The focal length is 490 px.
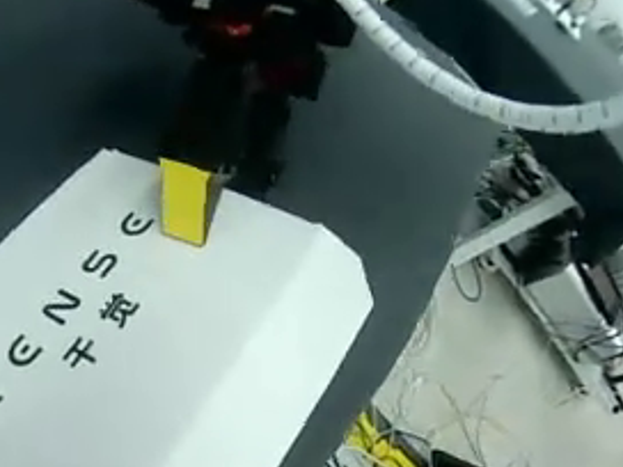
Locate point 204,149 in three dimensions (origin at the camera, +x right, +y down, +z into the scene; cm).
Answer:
(-4.1, -3.4, 18.9)

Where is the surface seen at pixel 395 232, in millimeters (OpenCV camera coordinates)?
(69, -3, 398)

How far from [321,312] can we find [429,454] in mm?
1188

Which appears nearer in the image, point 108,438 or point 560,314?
point 108,438

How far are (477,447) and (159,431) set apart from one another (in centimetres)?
141.8

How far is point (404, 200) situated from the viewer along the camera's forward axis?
1.390ft

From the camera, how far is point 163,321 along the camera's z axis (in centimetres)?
18.3

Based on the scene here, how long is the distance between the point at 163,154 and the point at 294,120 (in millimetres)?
228

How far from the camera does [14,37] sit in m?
0.32

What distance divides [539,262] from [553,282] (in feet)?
0.36

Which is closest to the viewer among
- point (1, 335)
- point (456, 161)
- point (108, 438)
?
point (108, 438)

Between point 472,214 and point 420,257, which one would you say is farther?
point 472,214

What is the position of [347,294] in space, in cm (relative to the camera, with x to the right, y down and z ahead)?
(1.6, 2.7, 21.6)

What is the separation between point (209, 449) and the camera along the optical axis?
155 millimetres

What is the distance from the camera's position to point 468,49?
0.99 meters

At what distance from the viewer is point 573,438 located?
1.63 meters

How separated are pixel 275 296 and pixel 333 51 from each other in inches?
14.55

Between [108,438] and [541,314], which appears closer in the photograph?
[108,438]

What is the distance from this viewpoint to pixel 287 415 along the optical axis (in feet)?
0.58

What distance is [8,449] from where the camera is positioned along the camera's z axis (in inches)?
5.46

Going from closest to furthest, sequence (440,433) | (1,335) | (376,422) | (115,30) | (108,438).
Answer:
(108,438)
(1,335)
(115,30)
(376,422)
(440,433)

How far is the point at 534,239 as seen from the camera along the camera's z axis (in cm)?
167.2

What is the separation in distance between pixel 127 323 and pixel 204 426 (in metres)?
0.06
